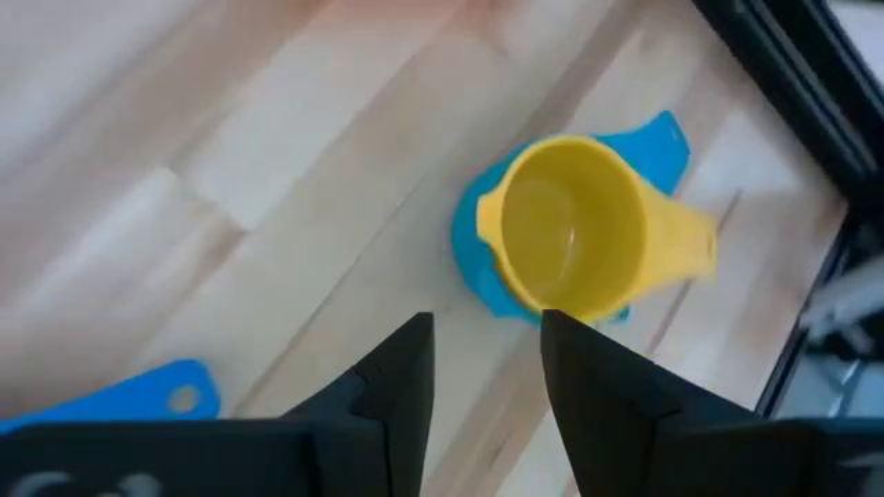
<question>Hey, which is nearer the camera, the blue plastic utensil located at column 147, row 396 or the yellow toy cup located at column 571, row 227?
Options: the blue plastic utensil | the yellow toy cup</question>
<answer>the blue plastic utensil</answer>
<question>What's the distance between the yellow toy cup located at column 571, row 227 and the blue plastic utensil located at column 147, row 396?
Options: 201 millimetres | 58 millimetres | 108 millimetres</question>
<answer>201 millimetres</answer>
